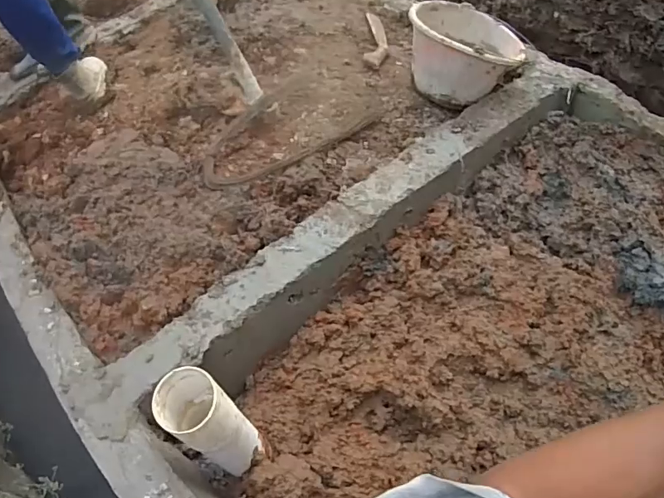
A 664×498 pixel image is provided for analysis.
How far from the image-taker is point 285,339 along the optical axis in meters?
0.947

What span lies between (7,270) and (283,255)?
610 mm

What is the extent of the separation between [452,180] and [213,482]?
30.20 inches

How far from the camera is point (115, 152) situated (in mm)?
1100

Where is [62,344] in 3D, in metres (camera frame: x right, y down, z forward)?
(-0.489, 0.161, 0.824)

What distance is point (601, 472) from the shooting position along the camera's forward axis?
248 mm

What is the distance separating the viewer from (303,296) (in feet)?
3.048

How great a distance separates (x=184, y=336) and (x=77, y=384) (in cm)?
20.7

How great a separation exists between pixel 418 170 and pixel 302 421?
0.541m

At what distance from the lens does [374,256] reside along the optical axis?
1.005 meters

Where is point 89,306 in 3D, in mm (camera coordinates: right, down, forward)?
(-440, 94, 852)

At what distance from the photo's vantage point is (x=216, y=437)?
650 mm

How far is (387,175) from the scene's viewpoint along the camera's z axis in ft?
3.365

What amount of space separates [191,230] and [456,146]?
56.9 centimetres

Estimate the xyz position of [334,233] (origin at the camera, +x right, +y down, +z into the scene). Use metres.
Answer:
(0.004, -0.029, 0.939)

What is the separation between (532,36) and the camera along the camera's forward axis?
2.337 meters

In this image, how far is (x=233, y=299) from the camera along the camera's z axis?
0.863 m
